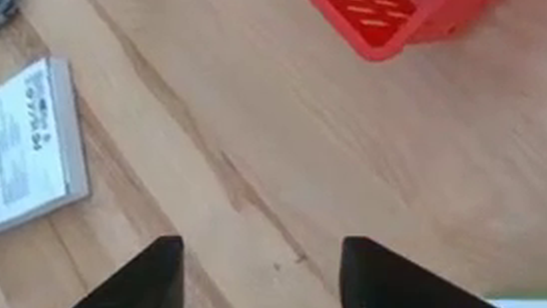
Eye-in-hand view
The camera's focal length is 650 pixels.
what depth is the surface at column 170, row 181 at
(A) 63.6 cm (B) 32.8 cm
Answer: B
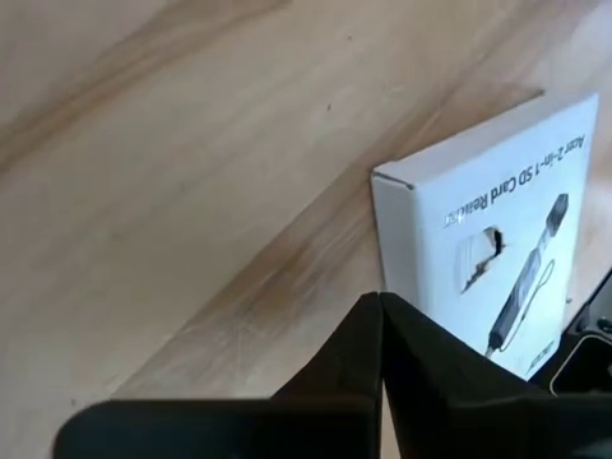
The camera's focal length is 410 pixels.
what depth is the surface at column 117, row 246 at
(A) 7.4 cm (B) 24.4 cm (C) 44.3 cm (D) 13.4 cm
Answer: A
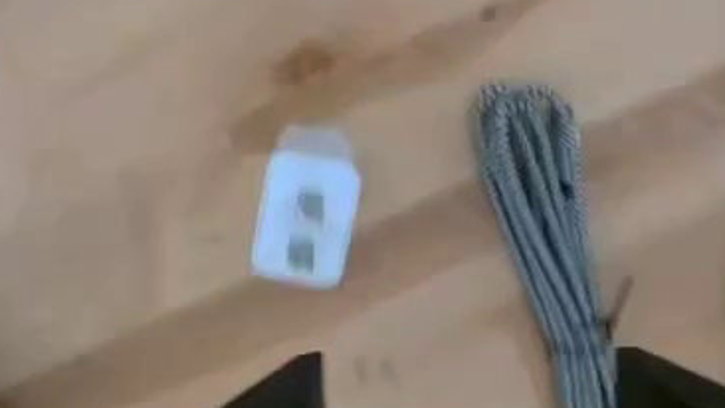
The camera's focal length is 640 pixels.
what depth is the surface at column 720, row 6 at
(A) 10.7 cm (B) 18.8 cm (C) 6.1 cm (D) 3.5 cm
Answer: B
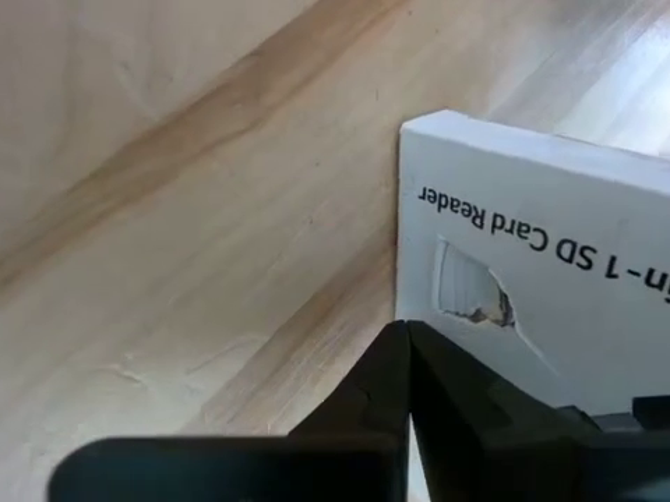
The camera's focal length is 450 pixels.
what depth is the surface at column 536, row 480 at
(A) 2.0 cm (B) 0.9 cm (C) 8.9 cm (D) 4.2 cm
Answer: D
